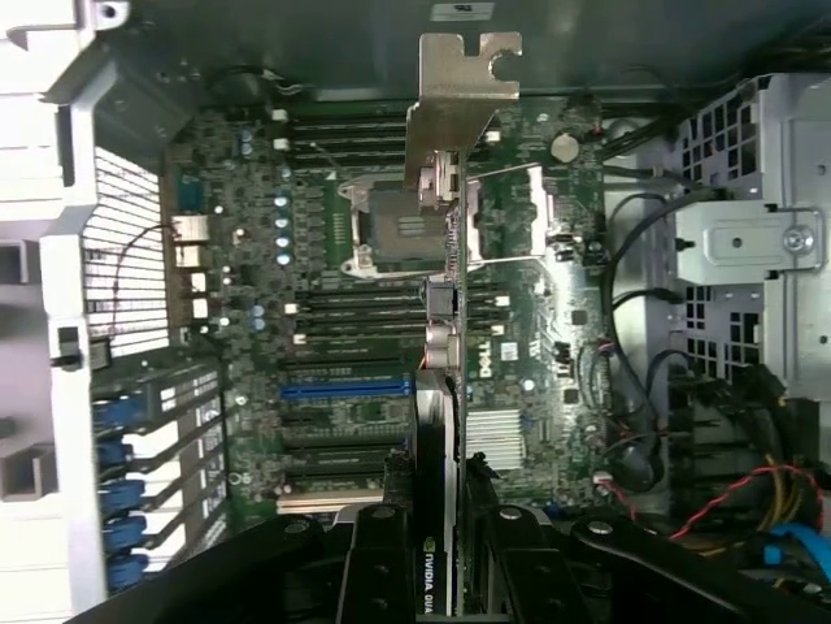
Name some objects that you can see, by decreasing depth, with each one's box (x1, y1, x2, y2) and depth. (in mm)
- black cable: [613, 287, 686, 309]; 385 mm
- black cable: [604, 165, 704, 191]; 385 mm
- silver heat sink: [466, 410, 526, 472]; 371 mm
- green computer motherboard: [167, 98, 605, 528]; 366 mm
- black cable: [645, 348, 695, 395]; 362 mm
- black cable: [205, 64, 306, 96]; 321 mm
- black cable: [601, 188, 717, 426]; 313 mm

